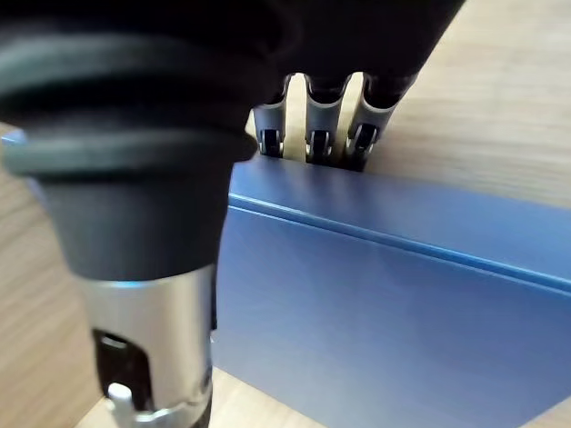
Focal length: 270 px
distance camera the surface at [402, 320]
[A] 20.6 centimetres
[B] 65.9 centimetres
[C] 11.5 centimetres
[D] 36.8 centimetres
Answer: C
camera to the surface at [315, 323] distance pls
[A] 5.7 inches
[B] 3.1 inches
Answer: A
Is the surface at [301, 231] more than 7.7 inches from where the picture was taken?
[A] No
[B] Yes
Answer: A
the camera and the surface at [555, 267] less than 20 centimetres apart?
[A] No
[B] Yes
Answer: B
